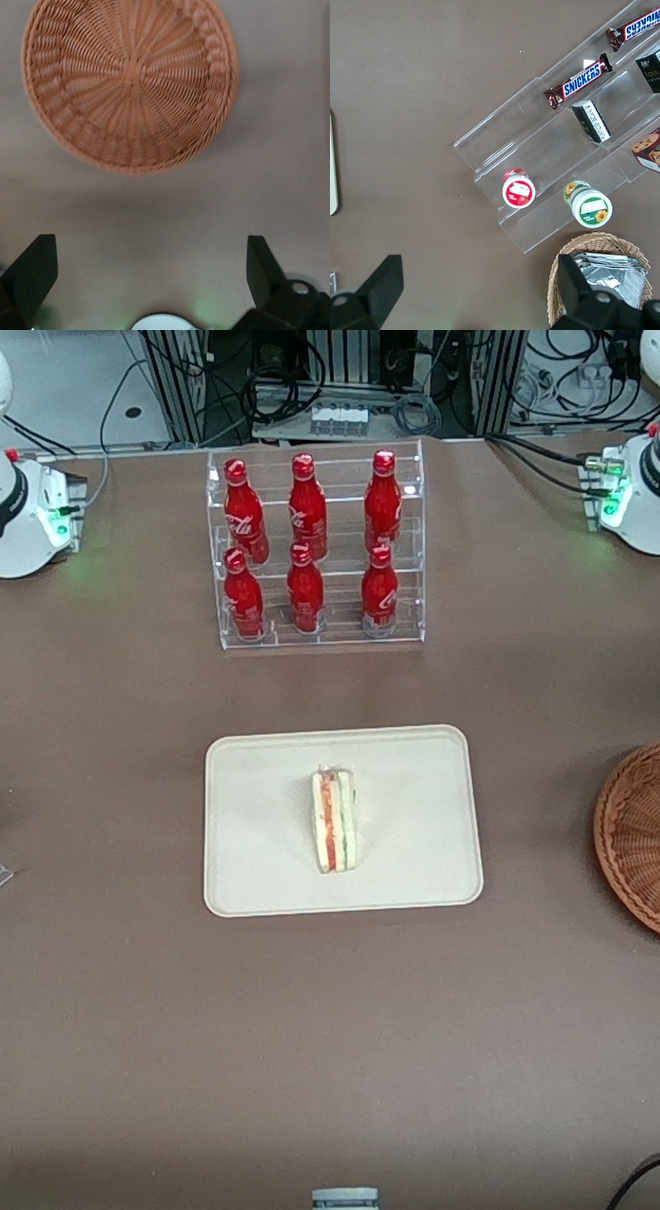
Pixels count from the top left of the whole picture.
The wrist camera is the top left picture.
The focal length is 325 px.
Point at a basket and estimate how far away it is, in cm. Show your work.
Pixel: (130, 60)
Edge pixels: (22, 64), (237, 64)
Size in pixels = 237 - 22 = 215 px
Real size: about 28.7 cm
Depth = focal length * real size / size in pixels = 325 * 28.7 / 215 = 43.4 cm
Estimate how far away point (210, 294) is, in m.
0.63
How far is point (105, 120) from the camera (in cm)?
50.3
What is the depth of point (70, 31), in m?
0.46
